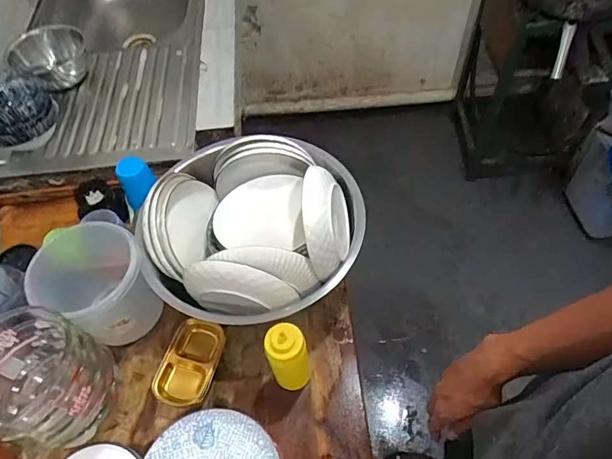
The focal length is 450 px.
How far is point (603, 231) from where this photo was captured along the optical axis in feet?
5.157

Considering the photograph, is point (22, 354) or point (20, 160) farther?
point (20, 160)

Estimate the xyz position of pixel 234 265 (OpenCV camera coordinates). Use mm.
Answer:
(-103, 52, 655)

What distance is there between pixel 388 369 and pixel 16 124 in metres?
1.214

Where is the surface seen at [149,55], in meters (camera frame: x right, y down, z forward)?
(-0.382, -0.426, 1.143)

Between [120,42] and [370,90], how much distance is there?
982 mm

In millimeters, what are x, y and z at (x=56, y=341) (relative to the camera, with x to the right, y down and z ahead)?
(-376, 170, 690)

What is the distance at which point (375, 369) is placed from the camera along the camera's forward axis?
1.470 metres

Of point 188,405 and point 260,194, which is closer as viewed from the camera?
point 188,405

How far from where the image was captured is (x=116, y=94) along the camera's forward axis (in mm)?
1109

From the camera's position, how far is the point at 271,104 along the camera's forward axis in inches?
76.82

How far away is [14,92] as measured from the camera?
1001 mm

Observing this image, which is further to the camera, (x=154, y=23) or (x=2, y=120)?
(x=154, y=23)

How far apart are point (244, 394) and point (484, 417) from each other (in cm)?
39.2

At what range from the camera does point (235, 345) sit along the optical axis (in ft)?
2.555

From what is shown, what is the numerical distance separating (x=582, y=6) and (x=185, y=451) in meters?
1.539

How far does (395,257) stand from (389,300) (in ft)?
0.607

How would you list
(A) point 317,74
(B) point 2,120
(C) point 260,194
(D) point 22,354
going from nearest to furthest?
(D) point 22,354
(C) point 260,194
(B) point 2,120
(A) point 317,74

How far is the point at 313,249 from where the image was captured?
678 millimetres

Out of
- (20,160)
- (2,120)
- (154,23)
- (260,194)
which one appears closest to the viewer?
(260,194)

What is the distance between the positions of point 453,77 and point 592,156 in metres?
0.705

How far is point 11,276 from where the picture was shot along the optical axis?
2.618ft

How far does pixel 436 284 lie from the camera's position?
6.430 feet
